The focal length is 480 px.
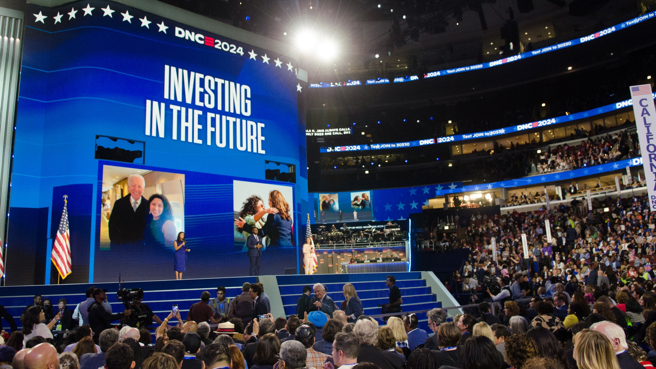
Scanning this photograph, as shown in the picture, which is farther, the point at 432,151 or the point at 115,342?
the point at 432,151

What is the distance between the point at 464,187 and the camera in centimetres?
3738

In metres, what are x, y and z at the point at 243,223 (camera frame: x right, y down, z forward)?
(-3.21, 1.47, 18.14)

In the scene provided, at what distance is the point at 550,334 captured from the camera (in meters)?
4.40

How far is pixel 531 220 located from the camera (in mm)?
27727

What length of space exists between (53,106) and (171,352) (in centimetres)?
1393

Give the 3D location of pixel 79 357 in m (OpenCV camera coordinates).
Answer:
(-2.61, 1.82, 5.02)

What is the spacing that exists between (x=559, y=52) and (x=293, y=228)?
24.9m

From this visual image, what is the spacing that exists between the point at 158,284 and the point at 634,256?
58.6 ft

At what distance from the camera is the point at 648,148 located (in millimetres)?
5834

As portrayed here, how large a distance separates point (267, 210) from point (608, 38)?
2655cm

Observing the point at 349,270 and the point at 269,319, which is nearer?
the point at 269,319

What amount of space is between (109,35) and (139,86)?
1890 mm

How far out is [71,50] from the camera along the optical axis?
15685mm

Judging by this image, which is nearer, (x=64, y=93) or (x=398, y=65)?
(x=64, y=93)

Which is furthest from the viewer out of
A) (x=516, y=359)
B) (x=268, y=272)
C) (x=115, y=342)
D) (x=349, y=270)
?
(x=349, y=270)

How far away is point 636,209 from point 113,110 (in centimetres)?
2376

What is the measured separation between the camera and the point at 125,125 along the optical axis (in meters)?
15.9

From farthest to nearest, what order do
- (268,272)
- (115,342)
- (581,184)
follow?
1. (581,184)
2. (268,272)
3. (115,342)

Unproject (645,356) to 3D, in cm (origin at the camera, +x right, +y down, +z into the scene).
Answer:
(258, 140, 392)

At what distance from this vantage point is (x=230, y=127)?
60.4 ft

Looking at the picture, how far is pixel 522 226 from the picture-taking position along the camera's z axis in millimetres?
27850

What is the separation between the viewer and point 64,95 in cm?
1541
